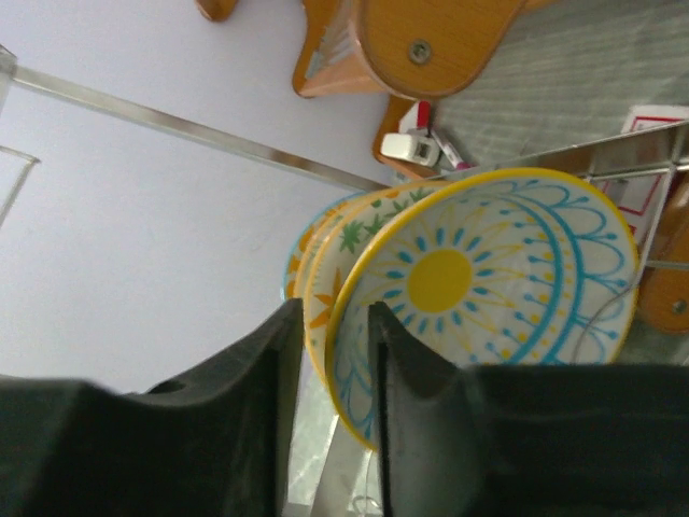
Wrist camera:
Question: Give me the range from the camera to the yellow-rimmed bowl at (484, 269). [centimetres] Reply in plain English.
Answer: Looking through the camera, the yellow-rimmed bowl at (484, 269) is about 17.7 cm away.

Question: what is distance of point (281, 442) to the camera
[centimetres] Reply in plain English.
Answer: The z-distance from the camera to point (281, 442) is 10.5 cm.

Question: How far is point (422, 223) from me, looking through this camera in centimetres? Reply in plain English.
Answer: Point (422, 223) appears at a camera distance of 15.7 cm.

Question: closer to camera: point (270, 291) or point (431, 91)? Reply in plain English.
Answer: In the comparison between point (270, 291) and point (431, 91), the closer to the camera is point (431, 91).

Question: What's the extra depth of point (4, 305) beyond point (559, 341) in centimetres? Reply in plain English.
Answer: The range offset of point (4, 305) beyond point (559, 341) is 44.7 cm.

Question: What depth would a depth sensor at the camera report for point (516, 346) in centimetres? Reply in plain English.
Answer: The distance from the camera to point (516, 346) comes out to 18.2 cm.

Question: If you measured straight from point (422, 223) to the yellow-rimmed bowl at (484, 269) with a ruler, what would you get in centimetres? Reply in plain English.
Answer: Taking depth into account, point (422, 223) and the yellow-rimmed bowl at (484, 269) are 4.0 cm apart.

